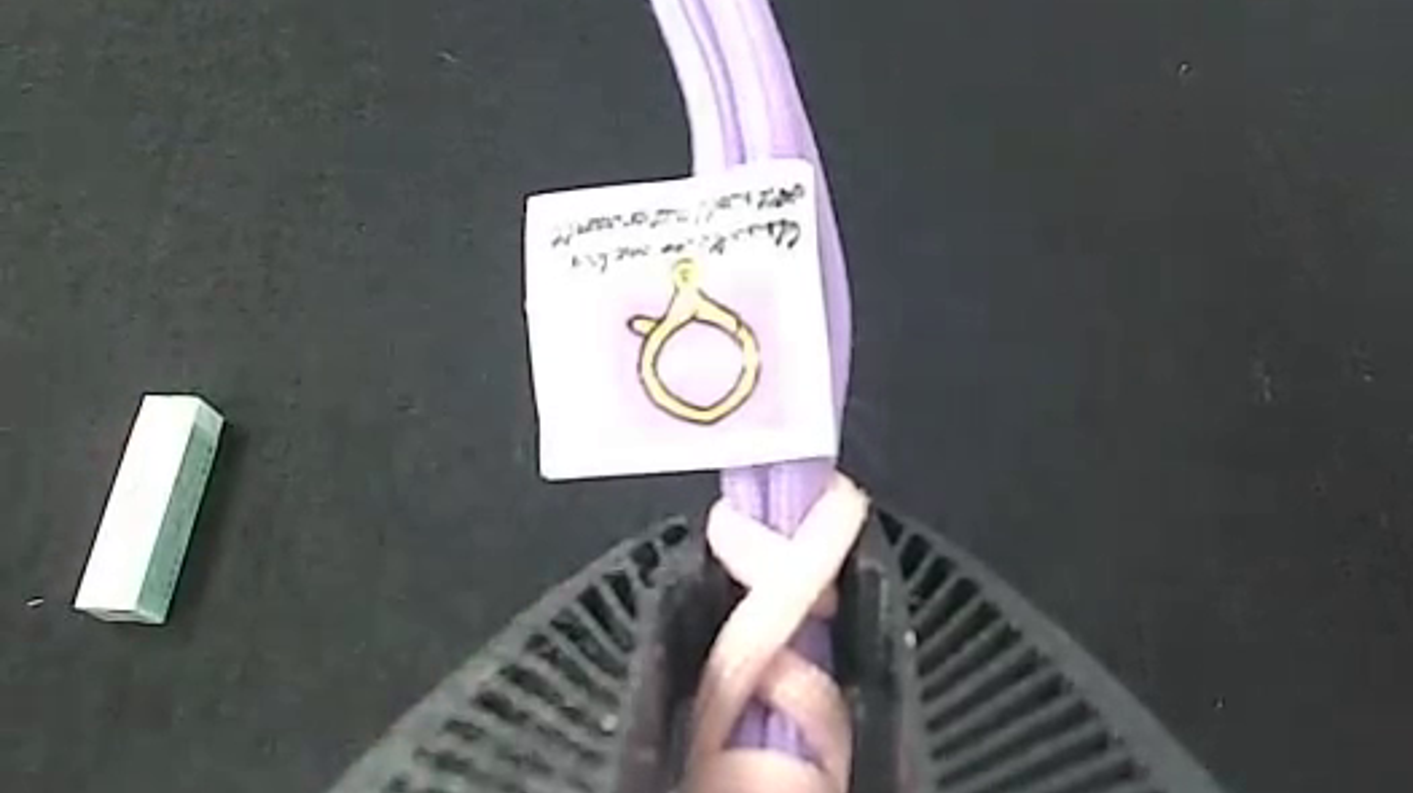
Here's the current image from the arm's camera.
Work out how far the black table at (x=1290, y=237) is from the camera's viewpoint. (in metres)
0.361 metres.
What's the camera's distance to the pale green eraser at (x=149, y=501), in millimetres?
334 millimetres.
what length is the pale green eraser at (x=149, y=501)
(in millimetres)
62 millimetres.
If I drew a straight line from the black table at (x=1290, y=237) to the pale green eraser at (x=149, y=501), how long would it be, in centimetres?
33.1 centimetres.
